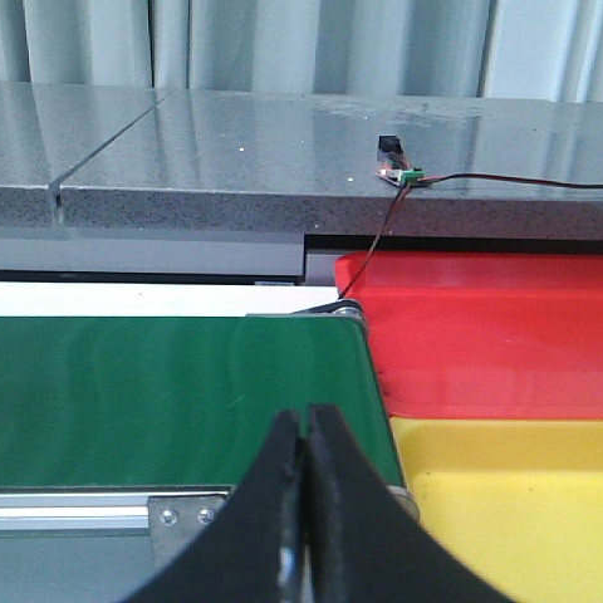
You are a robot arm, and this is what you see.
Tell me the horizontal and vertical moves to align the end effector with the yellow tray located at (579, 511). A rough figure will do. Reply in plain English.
Approximately 15 cm to the right and 17 cm down.

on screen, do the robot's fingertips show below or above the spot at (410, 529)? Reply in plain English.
In the picture, the robot's fingertips are above the spot at (410, 529).

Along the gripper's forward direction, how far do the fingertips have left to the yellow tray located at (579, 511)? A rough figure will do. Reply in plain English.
18 cm ahead.

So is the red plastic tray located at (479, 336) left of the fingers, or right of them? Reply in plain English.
Looks like right.

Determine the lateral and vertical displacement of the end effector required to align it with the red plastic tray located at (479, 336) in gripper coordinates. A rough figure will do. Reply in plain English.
The sideways and vertical offset from the gripper's axis to the red plastic tray located at (479, 336) is 14 cm to the right and 15 cm down.

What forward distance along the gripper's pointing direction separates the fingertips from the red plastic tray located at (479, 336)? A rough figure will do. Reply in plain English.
Close to 38 cm.

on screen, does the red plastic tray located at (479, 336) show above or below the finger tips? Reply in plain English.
In the picture, the red plastic tray located at (479, 336) is above the finger tips.

